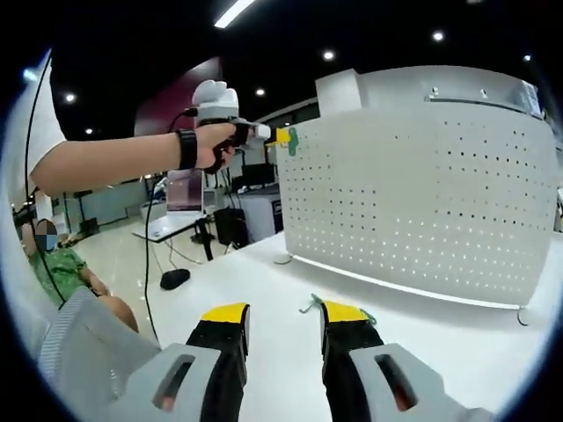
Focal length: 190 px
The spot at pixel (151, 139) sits 19 cm from the camera.
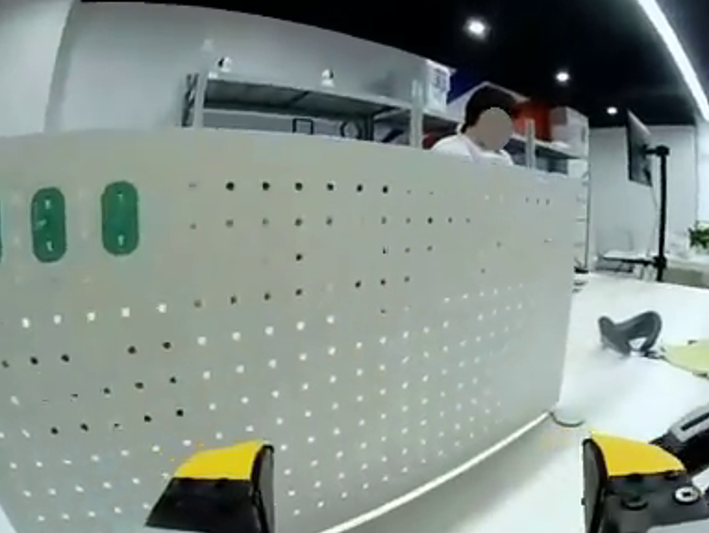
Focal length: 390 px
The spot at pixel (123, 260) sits 22 cm from the camera.
